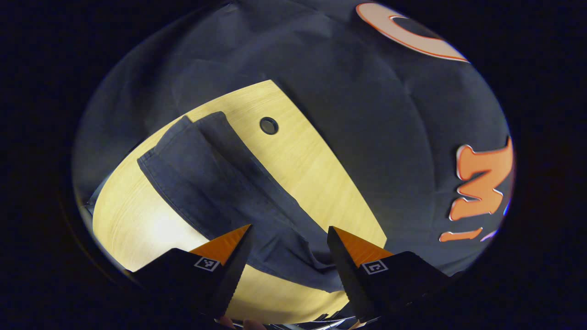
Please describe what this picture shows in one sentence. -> A wide-angle view shows a gripper with black and orange fingers above a light wooden surface on which a dark piece of fabric lies, with a dark backdrop bearing large orange lettering beyond it.
how far is the surface at <219, 199> from the wooden worktop at <312, 160> in real life
In m, please. Round it. Tell me briefly. -> Approximately 0.29 meters.
is the surface at <328, 104> more distant from the lens than the surface at <219, 199> -> Yep.
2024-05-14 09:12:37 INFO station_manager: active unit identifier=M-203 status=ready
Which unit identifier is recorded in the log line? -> The identifier is M-203.
Is the surface at <196, 167> less than 0.54 meters out from the lens? -> Yep.
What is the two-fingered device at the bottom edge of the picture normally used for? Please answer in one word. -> Gripping
distance camera the wooden worktop at <312, 160>
In m, please. Round it. Tell me briefly. -> That's 0.45 meters.
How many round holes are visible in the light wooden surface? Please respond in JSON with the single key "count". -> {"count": 1}
